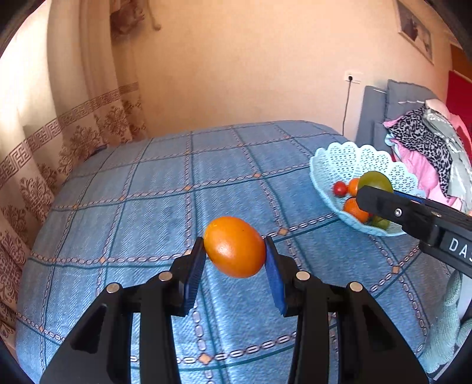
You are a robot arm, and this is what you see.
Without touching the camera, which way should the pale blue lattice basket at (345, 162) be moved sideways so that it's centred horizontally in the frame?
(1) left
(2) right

(1)

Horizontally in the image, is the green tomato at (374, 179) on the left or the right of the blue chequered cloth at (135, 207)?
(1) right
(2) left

(1)

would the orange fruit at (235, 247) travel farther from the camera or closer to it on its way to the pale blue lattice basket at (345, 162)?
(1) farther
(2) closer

(1)

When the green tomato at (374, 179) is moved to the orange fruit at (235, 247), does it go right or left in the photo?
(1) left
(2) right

(1)

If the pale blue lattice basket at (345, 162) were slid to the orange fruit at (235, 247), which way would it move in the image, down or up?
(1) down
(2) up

(1)

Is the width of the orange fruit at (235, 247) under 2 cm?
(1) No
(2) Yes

(1)

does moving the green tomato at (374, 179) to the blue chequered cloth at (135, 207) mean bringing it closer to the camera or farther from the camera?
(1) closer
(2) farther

(2)

